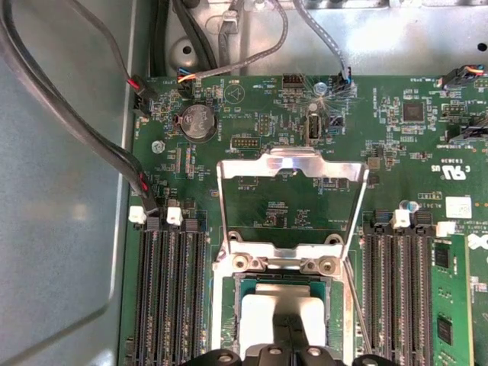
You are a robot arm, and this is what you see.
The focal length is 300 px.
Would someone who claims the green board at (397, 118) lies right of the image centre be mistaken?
No

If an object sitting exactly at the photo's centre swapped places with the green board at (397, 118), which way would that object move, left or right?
Right

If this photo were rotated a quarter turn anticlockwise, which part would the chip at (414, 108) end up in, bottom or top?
Top

